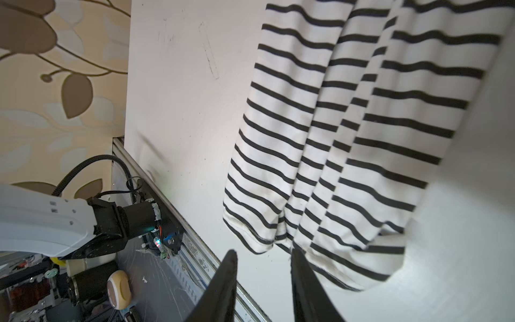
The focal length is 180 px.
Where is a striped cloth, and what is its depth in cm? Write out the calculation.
Location: (369, 72)
Opposite edges: (254, 73), (444, 152)
Apparent size = √((444 − 254)² + (152 − 73)²) = 206 px
Physical size ≈ 19.3 cm
Depth = focal length × physical size ÷ apparent size = 180 × 19.3 ÷ 206 = 16.9 cm
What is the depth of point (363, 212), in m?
0.16
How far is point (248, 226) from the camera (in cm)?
23.3
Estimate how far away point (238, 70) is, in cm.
24.3
